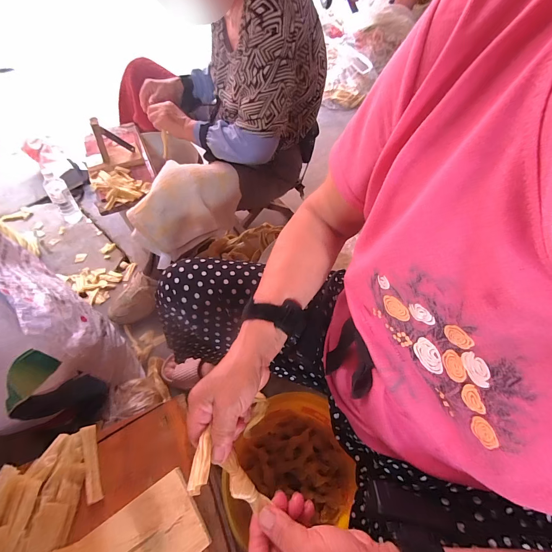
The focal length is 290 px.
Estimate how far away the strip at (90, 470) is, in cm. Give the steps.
Opposite edges: (86, 427), (94, 504)
Physical span ≈ 8.6 cm
Apparent span = √((94 - 86)² + (504 - 427)²) = 77 px
Depth = focal length × physical span / apparent span = 290 × 8.6 / 77 = 32.4 cm
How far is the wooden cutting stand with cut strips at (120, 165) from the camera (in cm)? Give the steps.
Opposite edges: (94, 117), (119, 212)
Physical span ≈ 26.5 cm
Apparent span = √((119 - 94)² + (212 - 117)²) = 98 px
Depth = focal length × physical span / apparent span = 290 × 26.5 / 98 = 78.4 cm
